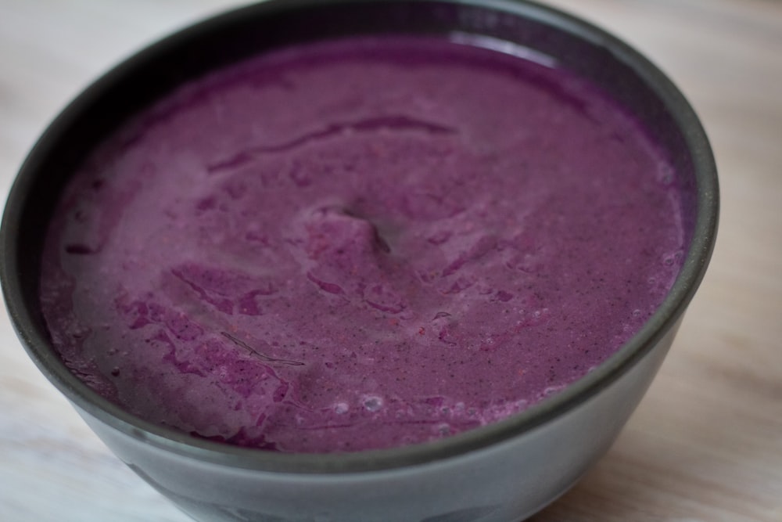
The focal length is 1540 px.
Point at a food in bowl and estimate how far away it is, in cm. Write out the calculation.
Location: (359, 246)
Edge pixels: (40, 293), (683, 199)
Size in the image = sqrt((683 - 40)^2 + (293 - 199)^2) = 650 px
Physical size: about 12.8 cm
Distance from the camera = focal length * physical size / size in the image = 1540 * 12.8 / 650 = 30.3 cm
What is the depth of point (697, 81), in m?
0.388
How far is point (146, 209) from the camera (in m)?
0.320
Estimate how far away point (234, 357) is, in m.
0.281
